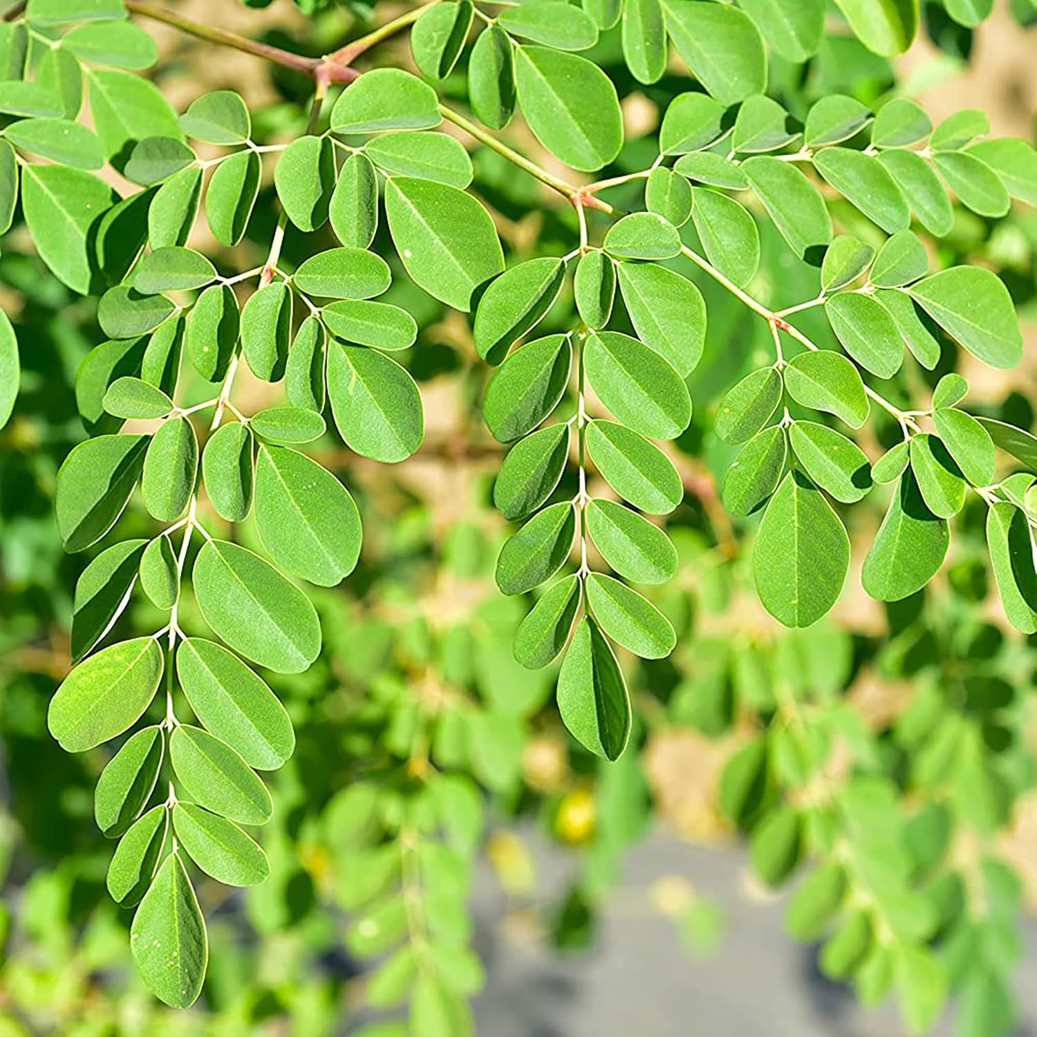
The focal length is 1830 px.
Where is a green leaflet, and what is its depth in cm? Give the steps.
Location: (170, 937)
Edge pixels: (166, 858), (174, 1007)
Size in pixels = sqrt((174 - 166)^2 + (1007 - 858)^2) = 149 px
Physical size ≈ 1.9 cm
Distance from the camera = focal length * physical size / size in pixels = 1830 * 1.9 / 149 = 23.3 cm
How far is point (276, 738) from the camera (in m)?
0.242
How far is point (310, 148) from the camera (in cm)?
25.3
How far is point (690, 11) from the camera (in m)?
0.274
